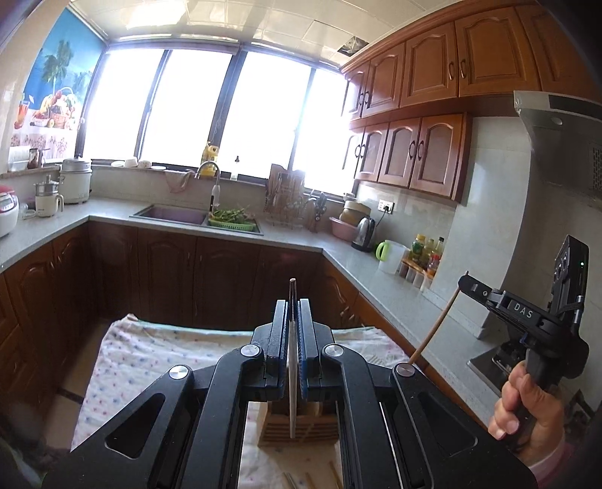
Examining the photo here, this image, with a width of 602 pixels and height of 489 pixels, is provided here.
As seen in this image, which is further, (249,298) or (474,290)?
(249,298)

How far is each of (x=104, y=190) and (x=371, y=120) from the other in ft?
6.78

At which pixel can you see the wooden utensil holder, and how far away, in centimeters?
(300, 429), 26.3 centimeters

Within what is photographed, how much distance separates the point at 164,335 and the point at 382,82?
1.66 meters

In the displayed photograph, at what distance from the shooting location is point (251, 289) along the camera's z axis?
1.34m

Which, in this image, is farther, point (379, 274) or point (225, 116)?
point (225, 116)

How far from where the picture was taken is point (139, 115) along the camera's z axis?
142.2 centimetres

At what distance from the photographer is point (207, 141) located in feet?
5.43

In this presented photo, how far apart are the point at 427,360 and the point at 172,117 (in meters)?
2.20

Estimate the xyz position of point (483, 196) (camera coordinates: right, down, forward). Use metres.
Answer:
(0.783, -0.205, 0.676)

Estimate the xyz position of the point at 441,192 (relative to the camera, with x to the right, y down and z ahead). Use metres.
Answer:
(0.674, -0.243, 0.850)

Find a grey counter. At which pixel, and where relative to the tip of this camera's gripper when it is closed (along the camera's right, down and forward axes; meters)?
(376,271), offset (0.451, 0.092, 1.014)

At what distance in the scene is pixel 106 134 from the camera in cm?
137.5

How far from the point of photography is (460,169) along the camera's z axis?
0.74 meters

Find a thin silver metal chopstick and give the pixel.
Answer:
(291, 394)

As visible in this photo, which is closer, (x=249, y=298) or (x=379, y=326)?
(x=379, y=326)

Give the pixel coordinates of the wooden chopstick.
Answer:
(436, 323)

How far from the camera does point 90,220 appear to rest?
3.144 feet

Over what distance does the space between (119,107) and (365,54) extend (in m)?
2.04

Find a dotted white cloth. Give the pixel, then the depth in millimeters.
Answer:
(150, 357), 393 millimeters

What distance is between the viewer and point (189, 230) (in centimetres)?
114.1

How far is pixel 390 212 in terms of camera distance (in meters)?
1.59
